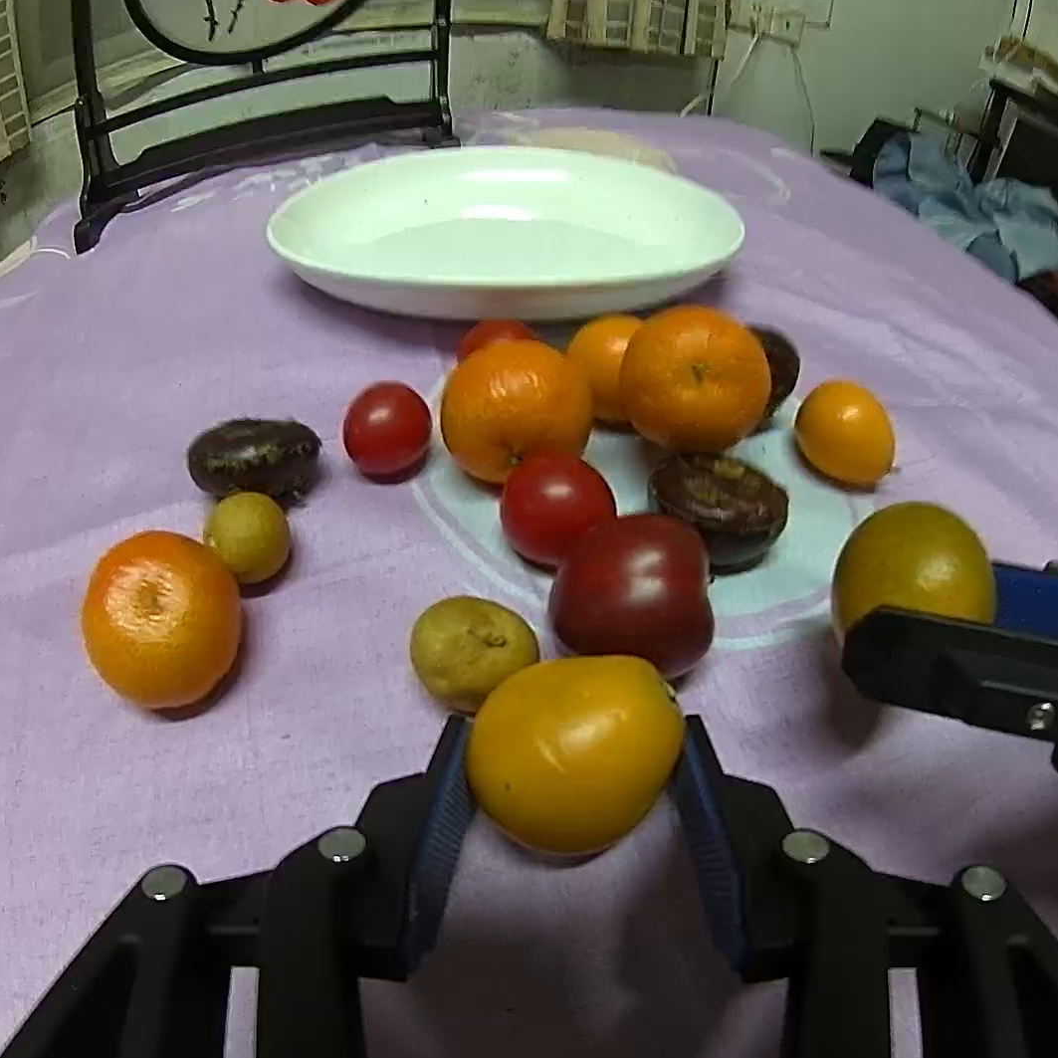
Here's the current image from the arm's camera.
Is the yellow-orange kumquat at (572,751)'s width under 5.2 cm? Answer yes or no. yes
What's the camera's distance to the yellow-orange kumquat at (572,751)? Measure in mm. Looks like 100 mm.
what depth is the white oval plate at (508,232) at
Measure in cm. 31.5 cm.
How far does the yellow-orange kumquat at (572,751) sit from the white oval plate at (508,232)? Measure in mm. About 316 mm.
